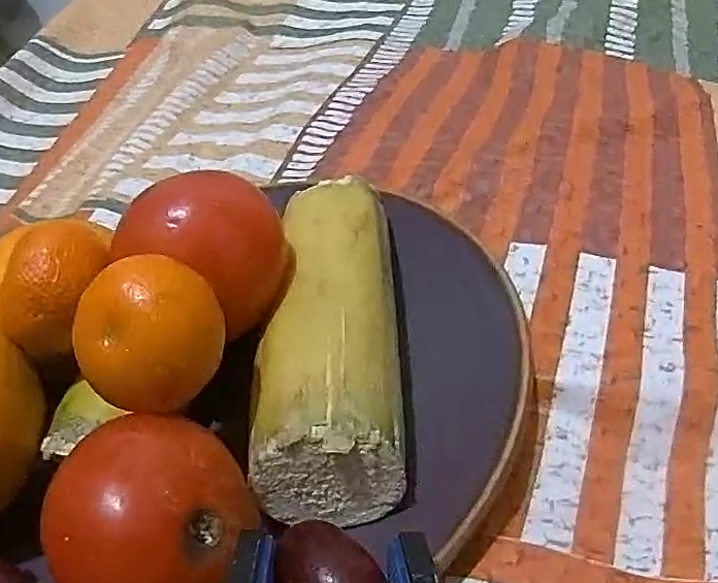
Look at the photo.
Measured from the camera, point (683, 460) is 6.1 inches away.
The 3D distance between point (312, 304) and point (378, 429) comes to 1.6 inches.
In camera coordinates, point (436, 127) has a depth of 11.1 inches.
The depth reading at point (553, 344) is 7.1 inches.
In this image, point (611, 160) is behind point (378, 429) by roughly 4.0 inches.
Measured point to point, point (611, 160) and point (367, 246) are 4.7 inches apart.
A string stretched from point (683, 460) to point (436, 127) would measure 7.1 inches.
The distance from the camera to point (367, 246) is 7.2 inches.
